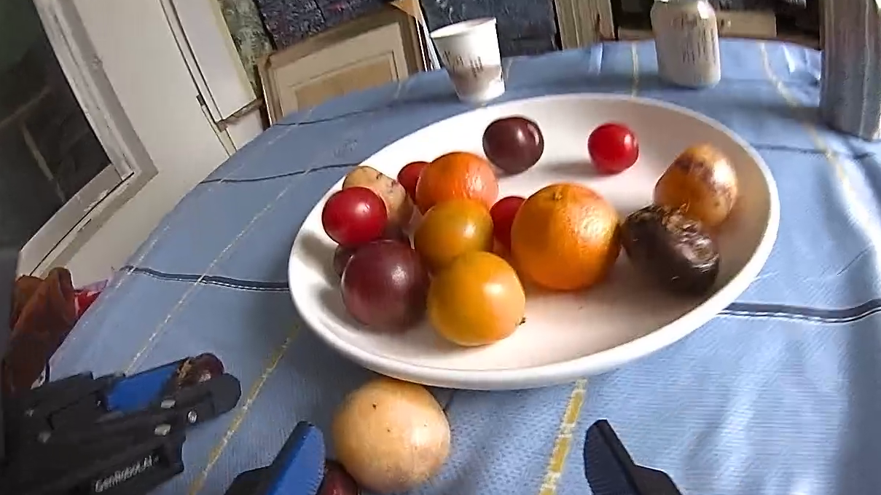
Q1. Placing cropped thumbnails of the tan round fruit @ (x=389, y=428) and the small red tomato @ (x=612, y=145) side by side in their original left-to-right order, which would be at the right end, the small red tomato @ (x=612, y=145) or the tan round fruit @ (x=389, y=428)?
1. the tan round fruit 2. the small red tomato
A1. 2

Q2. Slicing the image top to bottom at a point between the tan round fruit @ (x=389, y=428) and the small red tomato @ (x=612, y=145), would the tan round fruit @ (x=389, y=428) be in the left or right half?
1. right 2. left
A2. 2

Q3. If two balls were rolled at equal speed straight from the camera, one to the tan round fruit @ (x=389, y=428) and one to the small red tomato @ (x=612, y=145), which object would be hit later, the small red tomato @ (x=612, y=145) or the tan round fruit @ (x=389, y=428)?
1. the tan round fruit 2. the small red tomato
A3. 2

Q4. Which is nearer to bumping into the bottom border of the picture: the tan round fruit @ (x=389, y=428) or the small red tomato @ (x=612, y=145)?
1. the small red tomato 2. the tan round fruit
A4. 2

